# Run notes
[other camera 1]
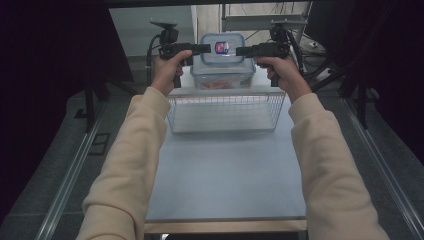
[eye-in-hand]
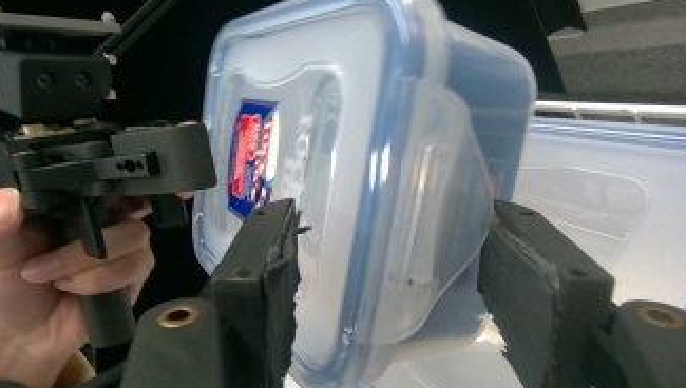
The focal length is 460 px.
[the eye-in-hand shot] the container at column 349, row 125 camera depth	10.2 cm
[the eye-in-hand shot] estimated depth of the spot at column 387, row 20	9.3 cm
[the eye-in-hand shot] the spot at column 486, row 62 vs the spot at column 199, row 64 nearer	The spot at column 486, row 62
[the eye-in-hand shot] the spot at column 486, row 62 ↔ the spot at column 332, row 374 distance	8.2 cm
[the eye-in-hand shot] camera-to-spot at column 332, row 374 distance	10.6 cm
